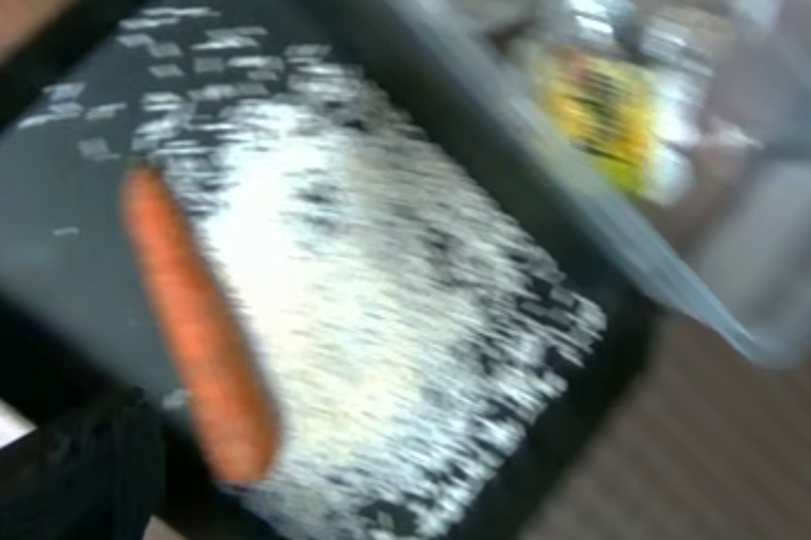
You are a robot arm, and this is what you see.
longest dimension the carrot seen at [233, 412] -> Around 13.0 centimetres
